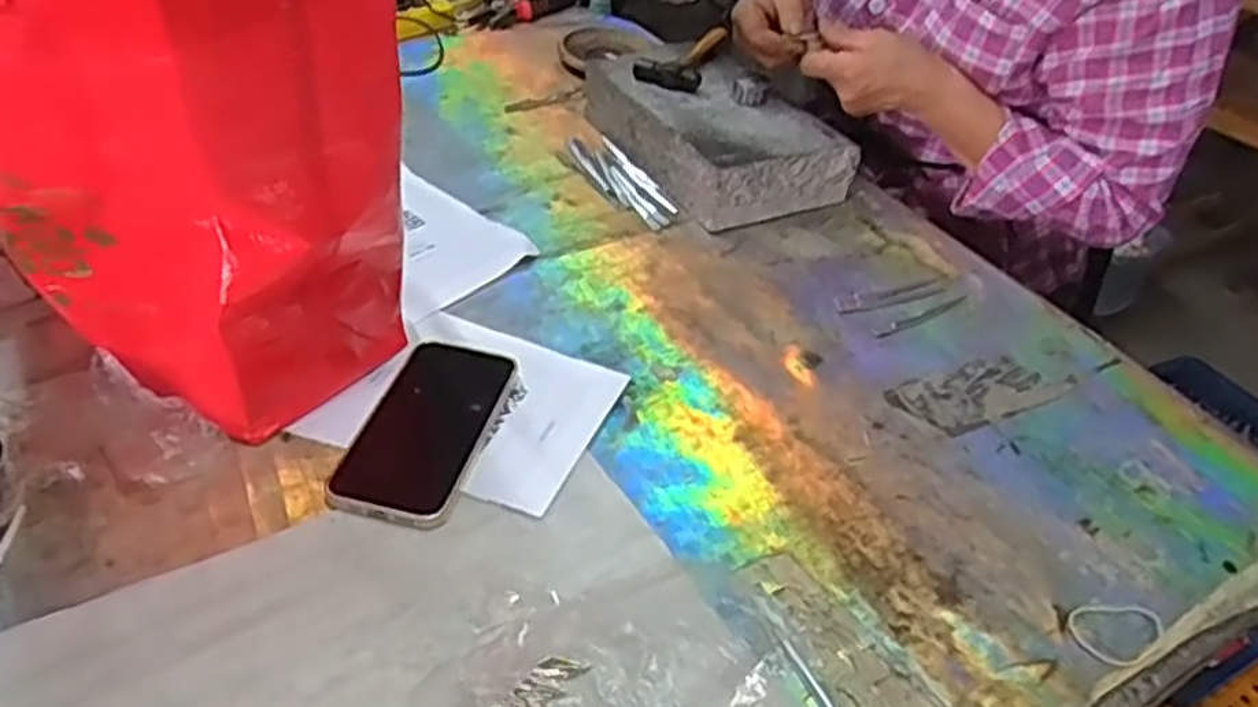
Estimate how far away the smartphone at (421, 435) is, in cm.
57.4
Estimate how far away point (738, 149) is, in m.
0.85
